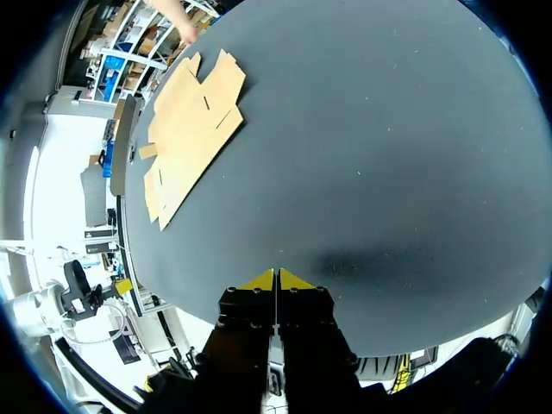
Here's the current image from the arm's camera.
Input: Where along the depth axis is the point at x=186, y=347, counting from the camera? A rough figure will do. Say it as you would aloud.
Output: two thousand one hundred nineteen millimetres
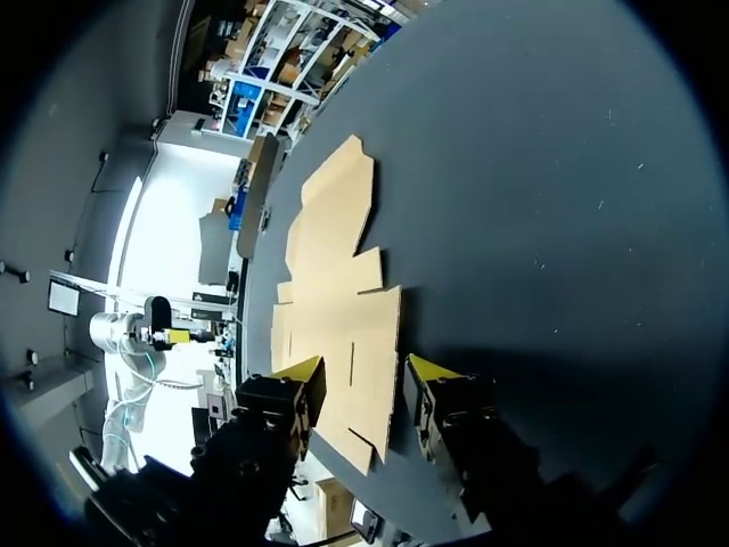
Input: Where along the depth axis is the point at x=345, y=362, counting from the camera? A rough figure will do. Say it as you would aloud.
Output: two hundred thirty-two millimetres
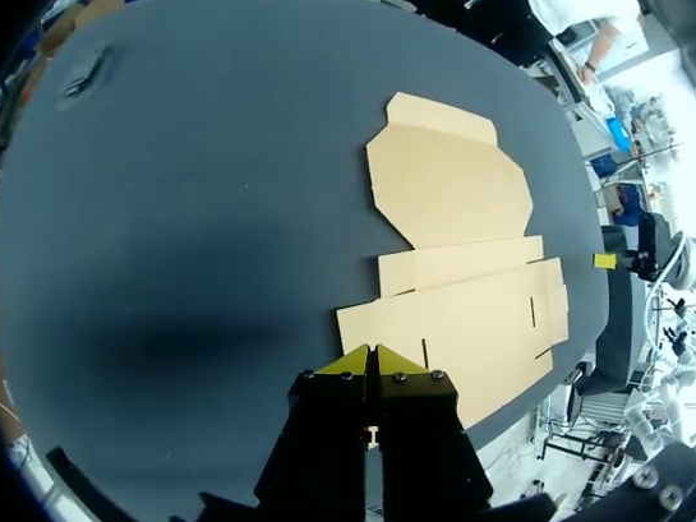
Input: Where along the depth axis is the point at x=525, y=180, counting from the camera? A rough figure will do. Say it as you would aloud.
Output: three hundred forty-three millimetres
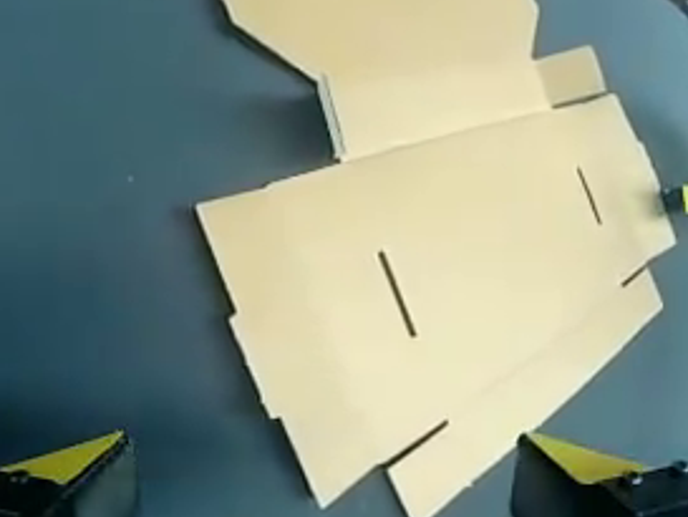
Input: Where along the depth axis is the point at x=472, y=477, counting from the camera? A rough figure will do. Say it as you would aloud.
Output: two hundred sixty-two millimetres
